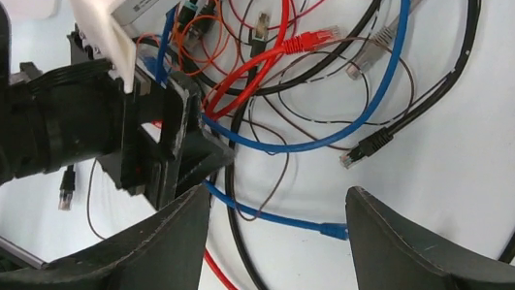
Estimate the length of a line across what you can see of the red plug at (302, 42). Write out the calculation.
Physical size ≈ 4.6 cm
Endpoints: (282, 46), (340, 35)
Size in pixels = sqrt((340 - 282)^2 + (46 - 35)^2) = 59 px
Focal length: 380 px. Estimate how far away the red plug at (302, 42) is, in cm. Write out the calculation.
Distance = focal length * physical size / size in pixels = 380 * 4.6 / 59 = 29.6 cm
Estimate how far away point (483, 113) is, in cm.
25.4
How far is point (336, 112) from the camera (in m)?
0.297
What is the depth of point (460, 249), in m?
0.085
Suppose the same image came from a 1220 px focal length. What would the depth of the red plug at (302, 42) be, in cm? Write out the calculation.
Distance = focal length * physical size / size in pixels = 1220 * 4.6 / 59 = 95.1 cm
